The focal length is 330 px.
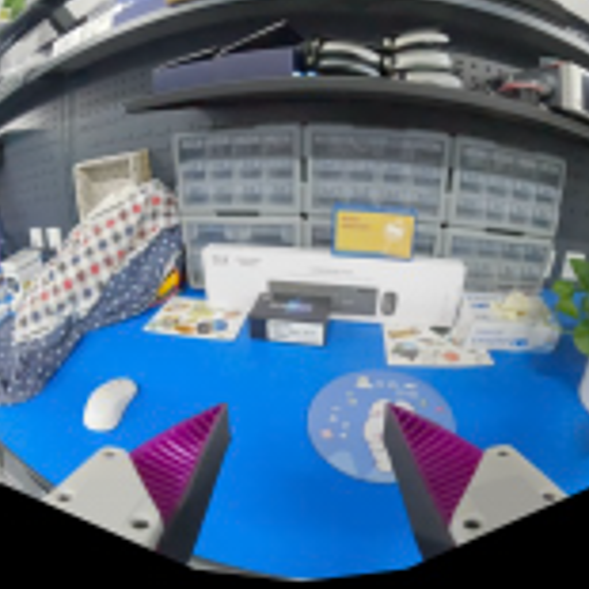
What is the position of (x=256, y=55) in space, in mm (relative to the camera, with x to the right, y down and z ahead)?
(-68, -410, 460)

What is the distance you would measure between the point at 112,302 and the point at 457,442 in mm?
714

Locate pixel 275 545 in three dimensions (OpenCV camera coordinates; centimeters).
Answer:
(-2.2, 27.2, 28.0)

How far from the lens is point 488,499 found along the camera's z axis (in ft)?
0.219

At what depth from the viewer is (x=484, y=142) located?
0.507 meters

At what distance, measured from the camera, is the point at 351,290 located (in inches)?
25.30

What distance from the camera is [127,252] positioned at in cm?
67.4

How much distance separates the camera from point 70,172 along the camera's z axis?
900mm

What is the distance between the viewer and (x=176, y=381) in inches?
20.37

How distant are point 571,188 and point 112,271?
1176 millimetres

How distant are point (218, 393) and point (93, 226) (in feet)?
1.687

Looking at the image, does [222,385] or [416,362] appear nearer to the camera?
[222,385]

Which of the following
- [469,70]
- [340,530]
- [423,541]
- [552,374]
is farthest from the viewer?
[469,70]

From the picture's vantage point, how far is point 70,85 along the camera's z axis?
2.455 ft

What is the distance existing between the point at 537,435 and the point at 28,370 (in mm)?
858

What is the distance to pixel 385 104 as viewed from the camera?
2.176 feet

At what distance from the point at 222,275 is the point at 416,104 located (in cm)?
58.6

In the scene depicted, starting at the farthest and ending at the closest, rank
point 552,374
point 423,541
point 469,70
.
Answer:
point 469,70 > point 552,374 > point 423,541

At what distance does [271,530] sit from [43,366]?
488 mm

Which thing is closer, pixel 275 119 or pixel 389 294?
pixel 389 294

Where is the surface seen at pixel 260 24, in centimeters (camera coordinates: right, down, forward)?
(-8.8, -65.4, 60.5)

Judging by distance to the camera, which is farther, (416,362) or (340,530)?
(416,362)

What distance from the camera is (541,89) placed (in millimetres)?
342
